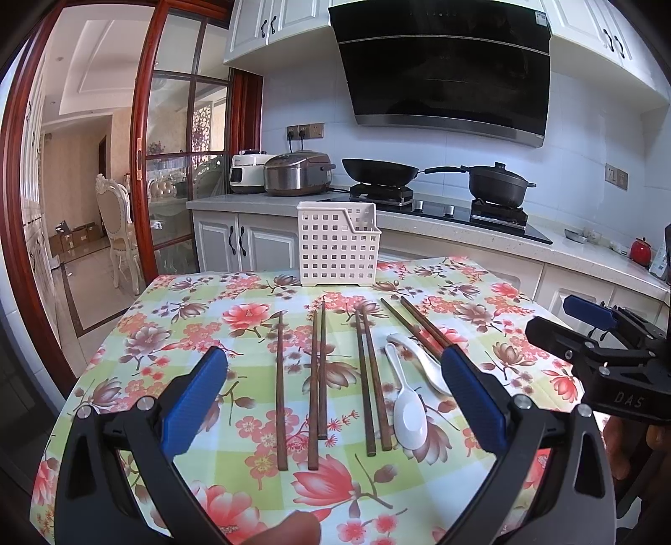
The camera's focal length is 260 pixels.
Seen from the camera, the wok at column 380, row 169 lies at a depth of 0.844 meters.
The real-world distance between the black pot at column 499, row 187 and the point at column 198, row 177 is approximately 1.551 meters.
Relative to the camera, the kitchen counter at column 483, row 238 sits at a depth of 0.586 meters.
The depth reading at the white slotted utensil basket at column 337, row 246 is 0.447 meters.
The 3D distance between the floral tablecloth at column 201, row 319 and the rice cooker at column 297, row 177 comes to 0.875 meters.
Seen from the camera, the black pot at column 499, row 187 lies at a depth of 0.690 meters.
